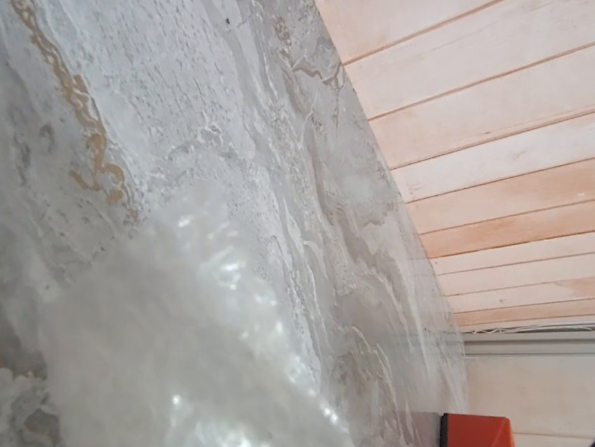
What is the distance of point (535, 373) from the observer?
2.699ft

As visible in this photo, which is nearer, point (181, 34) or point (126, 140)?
point (126, 140)

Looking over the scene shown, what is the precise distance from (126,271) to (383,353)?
27.6 cm

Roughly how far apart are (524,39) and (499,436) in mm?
355

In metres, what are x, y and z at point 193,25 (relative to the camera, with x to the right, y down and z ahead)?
(-0.044, -0.075, 0.186)

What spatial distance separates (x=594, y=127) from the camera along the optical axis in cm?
47.5

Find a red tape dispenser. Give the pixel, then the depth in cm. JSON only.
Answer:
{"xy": [474, 441], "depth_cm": 51.5}

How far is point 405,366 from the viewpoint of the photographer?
433 millimetres

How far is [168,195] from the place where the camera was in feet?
0.509

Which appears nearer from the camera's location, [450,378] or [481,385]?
[450,378]

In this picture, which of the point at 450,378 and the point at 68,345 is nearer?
the point at 68,345

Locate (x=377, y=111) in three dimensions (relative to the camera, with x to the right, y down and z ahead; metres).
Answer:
(0.066, -0.092, 0.440)

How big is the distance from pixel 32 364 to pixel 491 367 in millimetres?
856

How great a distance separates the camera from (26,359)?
98 millimetres

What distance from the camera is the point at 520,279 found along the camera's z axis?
698 mm

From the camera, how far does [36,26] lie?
0.375 ft

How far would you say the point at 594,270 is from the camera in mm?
678

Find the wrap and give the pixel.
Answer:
(218, 392)

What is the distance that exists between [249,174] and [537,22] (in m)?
0.278
